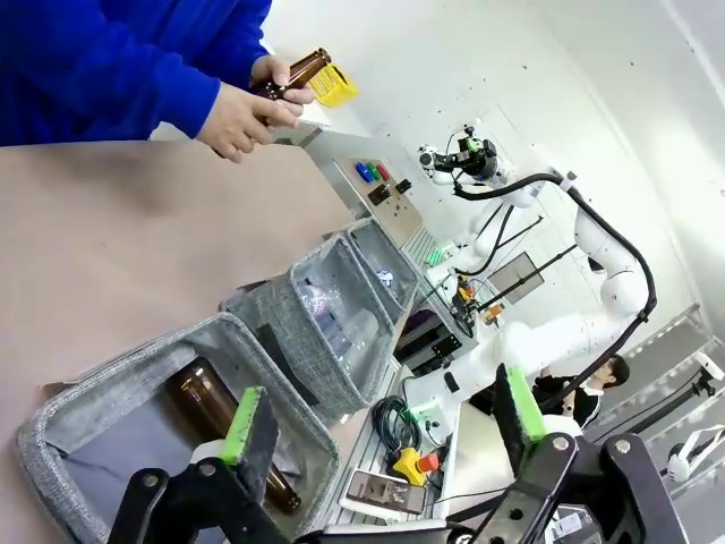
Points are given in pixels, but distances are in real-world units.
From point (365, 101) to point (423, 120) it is 55 cm.
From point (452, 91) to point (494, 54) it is 51 cm.
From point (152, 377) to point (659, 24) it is 256 cm.
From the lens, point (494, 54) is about 305 cm away.
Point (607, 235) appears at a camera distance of 89 cm.
